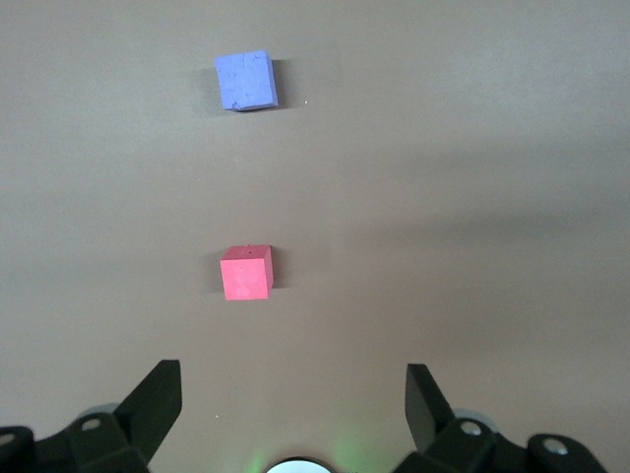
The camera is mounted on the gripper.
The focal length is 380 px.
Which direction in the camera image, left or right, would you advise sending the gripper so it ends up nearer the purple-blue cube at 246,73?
Left.
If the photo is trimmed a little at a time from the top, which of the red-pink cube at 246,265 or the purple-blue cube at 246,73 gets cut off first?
The purple-blue cube.
